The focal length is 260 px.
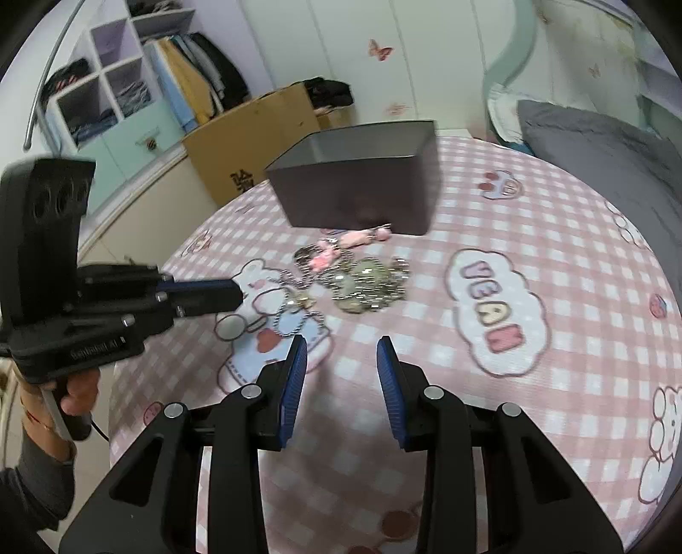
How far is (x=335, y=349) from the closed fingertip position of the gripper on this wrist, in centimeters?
2.4

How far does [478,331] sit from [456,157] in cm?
23.2

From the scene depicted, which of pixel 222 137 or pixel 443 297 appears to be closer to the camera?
pixel 443 297

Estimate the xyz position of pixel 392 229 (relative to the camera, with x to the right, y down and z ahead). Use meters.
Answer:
(0.042, -0.039, 0.207)

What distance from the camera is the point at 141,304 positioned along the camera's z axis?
10.3 cm

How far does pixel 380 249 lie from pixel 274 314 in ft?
0.308

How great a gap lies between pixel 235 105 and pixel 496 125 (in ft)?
4.195

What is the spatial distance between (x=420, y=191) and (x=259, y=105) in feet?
2.380

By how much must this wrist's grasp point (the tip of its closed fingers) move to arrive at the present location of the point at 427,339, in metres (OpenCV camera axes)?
(0.048, -0.002, 0.010)

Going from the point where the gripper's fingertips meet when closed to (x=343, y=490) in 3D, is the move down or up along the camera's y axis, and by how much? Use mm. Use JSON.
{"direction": "down", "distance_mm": 64}

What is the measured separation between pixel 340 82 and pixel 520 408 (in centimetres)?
133.7

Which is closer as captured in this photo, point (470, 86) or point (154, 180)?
point (154, 180)

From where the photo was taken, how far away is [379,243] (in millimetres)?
206

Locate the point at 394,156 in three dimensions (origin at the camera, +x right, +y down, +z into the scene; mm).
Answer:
(36, -80, 157)

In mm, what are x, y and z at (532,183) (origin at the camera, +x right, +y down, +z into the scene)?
(199, -98, 206)

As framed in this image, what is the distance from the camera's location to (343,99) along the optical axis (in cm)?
103.1

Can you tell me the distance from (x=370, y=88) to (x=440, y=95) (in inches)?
14.24

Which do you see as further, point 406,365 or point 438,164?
point 438,164

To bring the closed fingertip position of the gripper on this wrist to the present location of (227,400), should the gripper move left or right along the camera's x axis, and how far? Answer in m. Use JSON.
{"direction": "left", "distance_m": 0.036}

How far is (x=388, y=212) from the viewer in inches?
7.72

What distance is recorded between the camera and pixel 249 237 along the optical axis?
0.272 m

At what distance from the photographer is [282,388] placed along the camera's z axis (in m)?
0.082

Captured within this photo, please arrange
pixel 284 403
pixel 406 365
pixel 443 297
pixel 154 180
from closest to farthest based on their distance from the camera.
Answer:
1. pixel 284 403
2. pixel 406 365
3. pixel 443 297
4. pixel 154 180

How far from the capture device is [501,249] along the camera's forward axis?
0.540ft

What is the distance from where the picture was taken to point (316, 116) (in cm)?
96.8

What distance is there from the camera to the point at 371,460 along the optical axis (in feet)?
0.338

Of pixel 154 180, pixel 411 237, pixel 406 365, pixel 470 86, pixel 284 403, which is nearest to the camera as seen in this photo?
pixel 284 403
